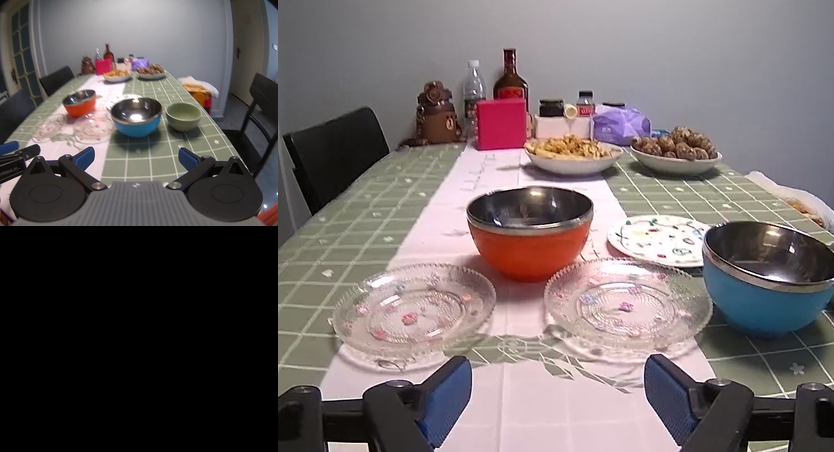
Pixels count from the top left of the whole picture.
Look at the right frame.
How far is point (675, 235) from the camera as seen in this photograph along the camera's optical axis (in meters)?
0.52

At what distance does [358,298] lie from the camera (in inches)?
14.86

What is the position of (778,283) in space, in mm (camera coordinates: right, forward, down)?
(159, 275, 38)

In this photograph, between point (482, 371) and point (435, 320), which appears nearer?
point (482, 371)

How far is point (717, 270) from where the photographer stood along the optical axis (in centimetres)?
31.2

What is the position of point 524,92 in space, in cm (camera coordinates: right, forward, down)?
(-8.5, 113.4, -36.7)

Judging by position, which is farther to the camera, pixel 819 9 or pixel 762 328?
pixel 819 9

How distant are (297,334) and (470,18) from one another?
1027 millimetres

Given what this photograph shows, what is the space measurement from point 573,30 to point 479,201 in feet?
2.89

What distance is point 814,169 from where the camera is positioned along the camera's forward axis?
1.36 metres

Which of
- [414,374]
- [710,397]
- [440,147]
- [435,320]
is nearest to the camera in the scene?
[710,397]

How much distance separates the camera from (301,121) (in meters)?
1.14

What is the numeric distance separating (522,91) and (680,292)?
87.2 cm

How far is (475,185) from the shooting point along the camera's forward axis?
0.73m

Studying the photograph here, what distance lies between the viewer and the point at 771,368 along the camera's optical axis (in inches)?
11.21

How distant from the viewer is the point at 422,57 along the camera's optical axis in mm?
1116

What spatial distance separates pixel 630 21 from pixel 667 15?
0.12 meters
